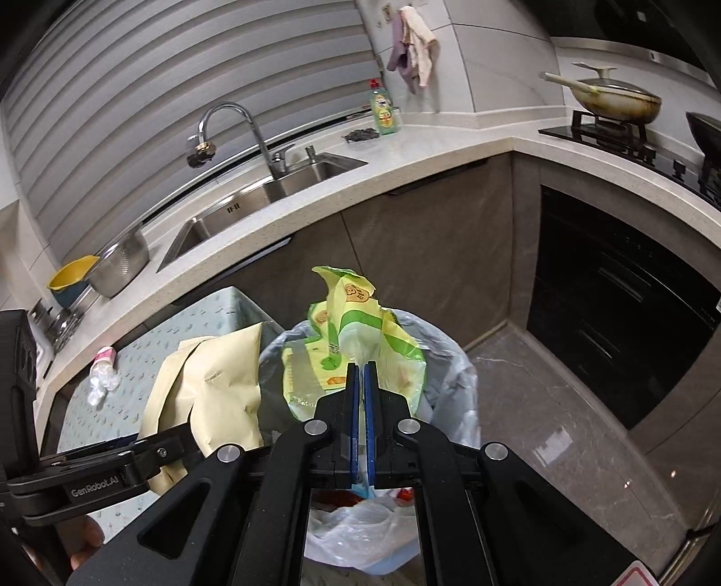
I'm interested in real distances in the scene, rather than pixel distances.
Measure pixel (473, 167) to pixel (396, 445), straight line. Answer in a sentence. My estimate is 67.6 cm.
What depth would a depth sensor at the camera report for pixel (396, 445)? Tell me briefly. Maybe 7.6 cm.
the depth at pixel (358, 398)? Tell me briefly. Looks like 10.2 cm.
Using depth, how far is pixel (451, 271) from pixel (548, 105)? Tell me briefly. 80.8 cm or so.
Work out how much farther pixel (548, 105) lies from the camera than pixel (403, 439) does. Answer in a sentence. My estimate is 60.5 cm.
